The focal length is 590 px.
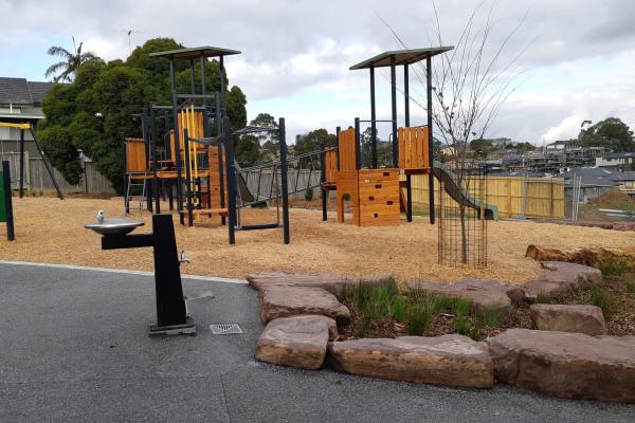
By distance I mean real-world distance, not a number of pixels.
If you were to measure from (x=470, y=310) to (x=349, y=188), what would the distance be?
26.6 feet

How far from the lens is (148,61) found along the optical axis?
2462 cm

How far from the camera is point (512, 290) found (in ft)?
18.8

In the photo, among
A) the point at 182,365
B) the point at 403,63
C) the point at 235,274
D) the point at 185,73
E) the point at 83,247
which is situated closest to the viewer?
the point at 182,365

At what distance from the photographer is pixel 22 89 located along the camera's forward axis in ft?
145

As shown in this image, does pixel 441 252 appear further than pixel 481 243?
No

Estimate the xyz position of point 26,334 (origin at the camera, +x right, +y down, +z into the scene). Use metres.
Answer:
(-2.30, 0.97, 4.66)

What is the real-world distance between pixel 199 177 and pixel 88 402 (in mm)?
10323

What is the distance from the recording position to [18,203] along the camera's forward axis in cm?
1614

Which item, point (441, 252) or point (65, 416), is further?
point (441, 252)

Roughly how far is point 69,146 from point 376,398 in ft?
80.7

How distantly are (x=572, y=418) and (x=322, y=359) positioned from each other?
5.06ft

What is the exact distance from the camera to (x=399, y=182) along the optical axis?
1334 cm

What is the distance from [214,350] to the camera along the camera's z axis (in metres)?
4.27

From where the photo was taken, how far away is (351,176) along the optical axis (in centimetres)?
1311

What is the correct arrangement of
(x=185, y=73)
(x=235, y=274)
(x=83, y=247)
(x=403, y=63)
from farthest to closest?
(x=185, y=73) > (x=403, y=63) > (x=83, y=247) > (x=235, y=274)

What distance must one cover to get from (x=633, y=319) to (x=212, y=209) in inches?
318

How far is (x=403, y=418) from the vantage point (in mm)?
3289

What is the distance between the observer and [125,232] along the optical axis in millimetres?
4402

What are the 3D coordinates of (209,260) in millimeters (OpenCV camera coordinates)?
(-1473, 668, 8000)

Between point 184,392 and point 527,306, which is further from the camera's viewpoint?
point 527,306

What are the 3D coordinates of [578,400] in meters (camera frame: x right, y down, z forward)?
(1.59, 1.15, 3.58)

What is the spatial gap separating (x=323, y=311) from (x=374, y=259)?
338 centimetres
